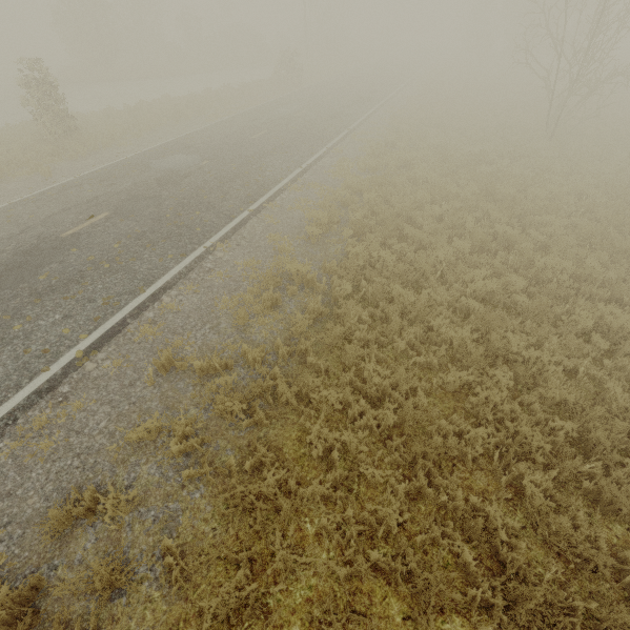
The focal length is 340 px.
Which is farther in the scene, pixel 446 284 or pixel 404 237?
pixel 404 237

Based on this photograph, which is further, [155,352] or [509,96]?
[509,96]

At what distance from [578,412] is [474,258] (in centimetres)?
463

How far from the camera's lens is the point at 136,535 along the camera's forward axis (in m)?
4.37

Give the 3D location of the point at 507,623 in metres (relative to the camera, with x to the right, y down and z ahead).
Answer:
(2.20, 3.52, 3.89)

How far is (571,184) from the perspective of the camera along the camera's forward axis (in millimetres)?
12311

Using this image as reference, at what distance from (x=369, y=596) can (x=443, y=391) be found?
3327mm

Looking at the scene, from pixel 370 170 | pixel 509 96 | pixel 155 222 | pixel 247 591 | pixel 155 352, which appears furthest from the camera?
pixel 509 96

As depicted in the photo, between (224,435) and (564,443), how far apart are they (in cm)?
529

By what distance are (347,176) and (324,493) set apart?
11.8 metres

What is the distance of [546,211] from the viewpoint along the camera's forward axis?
11.0m

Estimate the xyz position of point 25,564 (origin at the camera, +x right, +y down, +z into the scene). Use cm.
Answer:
(-343, 296, 415)

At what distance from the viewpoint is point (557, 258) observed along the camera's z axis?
8.25 meters

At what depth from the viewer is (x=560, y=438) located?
5184mm

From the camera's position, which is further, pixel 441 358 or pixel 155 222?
pixel 155 222

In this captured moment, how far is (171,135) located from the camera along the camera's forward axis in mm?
17252

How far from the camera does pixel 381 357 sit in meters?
6.59

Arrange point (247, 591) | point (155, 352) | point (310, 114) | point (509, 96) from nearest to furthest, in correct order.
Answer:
point (247, 591)
point (155, 352)
point (310, 114)
point (509, 96)

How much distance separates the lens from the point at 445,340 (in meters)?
6.79

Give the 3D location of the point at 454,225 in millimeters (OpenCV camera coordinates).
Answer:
(4343, -2778, 10285)
